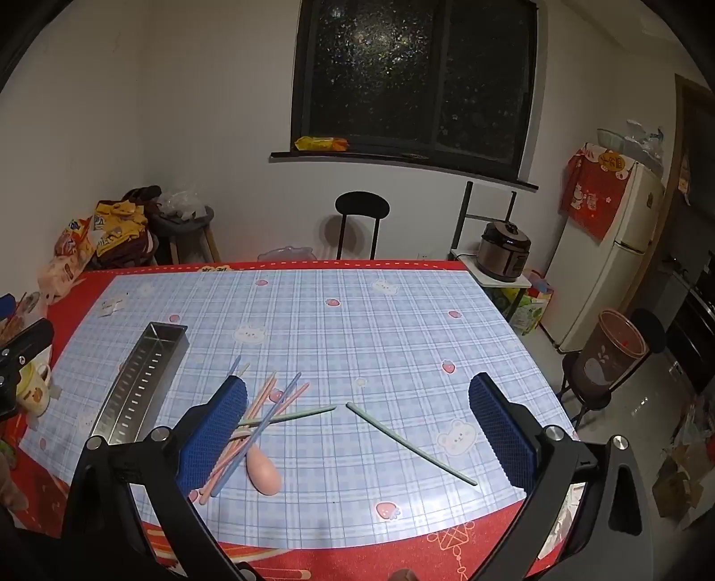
### Need the farther of the point at (313, 252) and the point at (373, 372) from the camera.
the point at (313, 252)

### How far from the point at (205, 158) is the point at (313, 252) in feet?
approximately 2.6 feet

### What distance is the point at (282, 182) from the camera at in feet?
approximately 4.1 feet

### What's the distance to the point at (205, 158) from the camera position in feet?
approximately 3.6 feet

### Along the viewing direction, how far away is the point at (573, 268) in feet?
approximately 4.5 feet

### Is the point at (527, 113) less than 2 feet from the camera?
nope

### At what distance from the camera does the point at (466, 141) appear in feet?
approximately 4.4 feet

